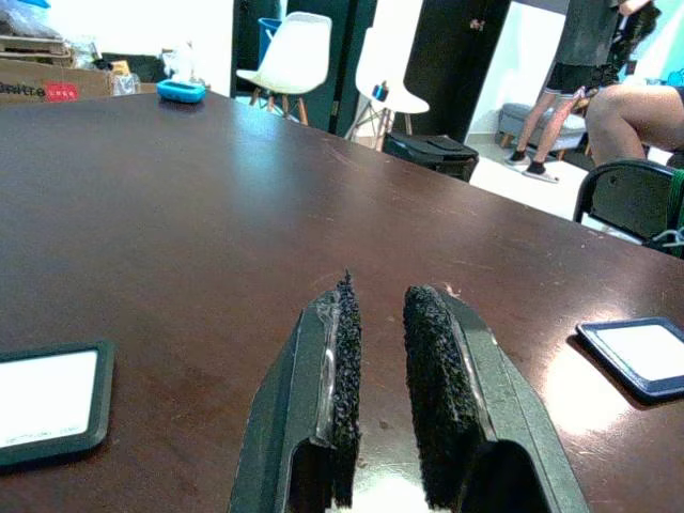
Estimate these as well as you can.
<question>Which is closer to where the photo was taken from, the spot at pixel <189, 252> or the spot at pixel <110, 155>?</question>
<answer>The spot at pixel <189, 252></answer>
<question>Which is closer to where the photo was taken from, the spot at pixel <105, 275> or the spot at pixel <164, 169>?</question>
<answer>The spot at pixel <105, 275></answer>
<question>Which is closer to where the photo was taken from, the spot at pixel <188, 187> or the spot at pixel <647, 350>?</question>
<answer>The spot at pixel <647, 350></answer>
